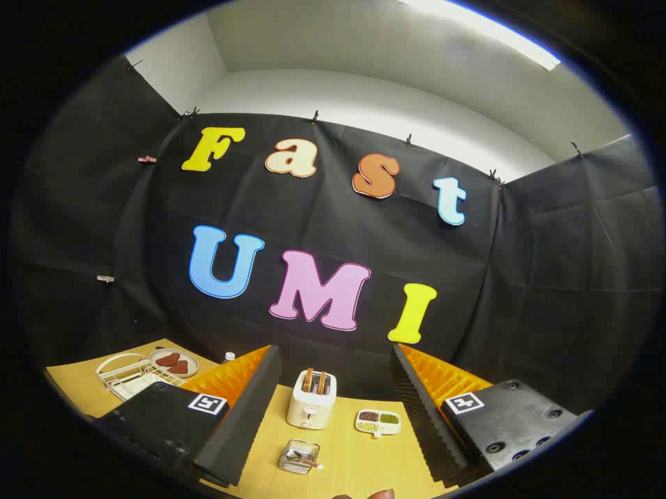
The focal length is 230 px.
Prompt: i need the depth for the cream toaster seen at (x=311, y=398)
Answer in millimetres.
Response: 486 millimetres

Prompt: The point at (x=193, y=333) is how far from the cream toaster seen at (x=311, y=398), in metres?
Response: 0.658 metres

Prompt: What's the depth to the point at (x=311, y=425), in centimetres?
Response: 43.9 centimetres

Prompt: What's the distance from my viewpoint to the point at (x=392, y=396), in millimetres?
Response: 838 millimetres

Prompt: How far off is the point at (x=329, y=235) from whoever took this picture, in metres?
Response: 0.919 metres

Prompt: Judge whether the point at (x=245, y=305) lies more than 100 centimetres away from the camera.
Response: no

